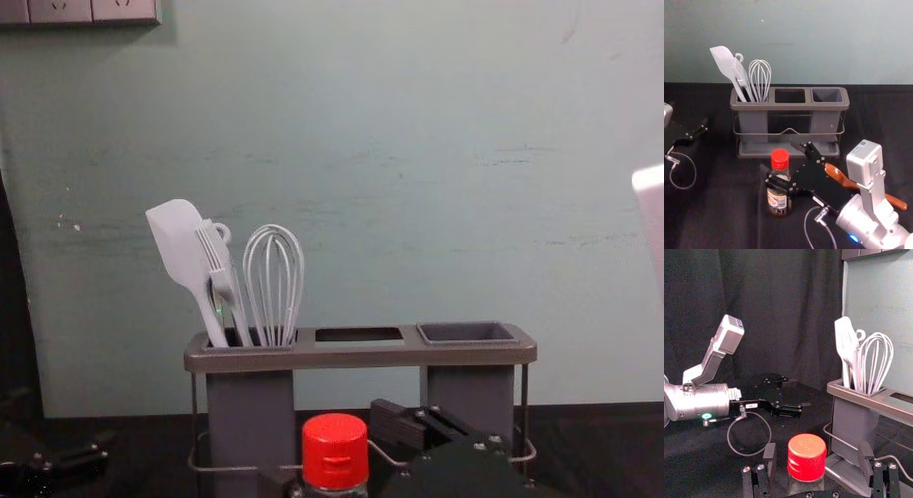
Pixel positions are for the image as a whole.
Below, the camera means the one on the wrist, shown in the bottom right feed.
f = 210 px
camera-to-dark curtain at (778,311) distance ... 81.8 cm.
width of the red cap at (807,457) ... 2.8 cm.
